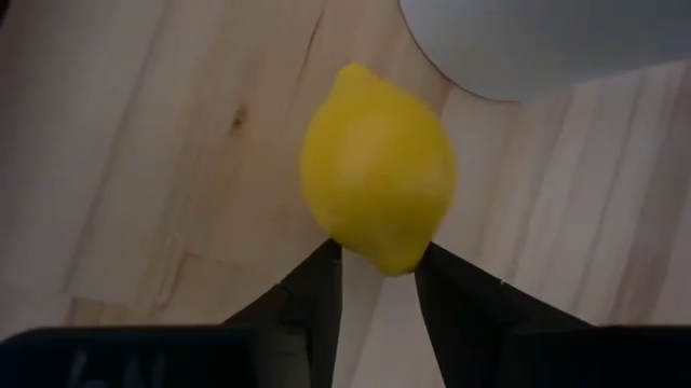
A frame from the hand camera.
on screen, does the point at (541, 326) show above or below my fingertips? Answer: Below.
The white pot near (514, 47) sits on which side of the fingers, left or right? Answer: Right.
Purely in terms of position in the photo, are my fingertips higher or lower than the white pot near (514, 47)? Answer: Lower.
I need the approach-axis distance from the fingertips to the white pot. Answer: 1.6 cm.
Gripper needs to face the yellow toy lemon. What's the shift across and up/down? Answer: Left: 0.2 cm and up: 3.2 cm.
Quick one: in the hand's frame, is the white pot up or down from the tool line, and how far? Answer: Up: 6.2 cm.
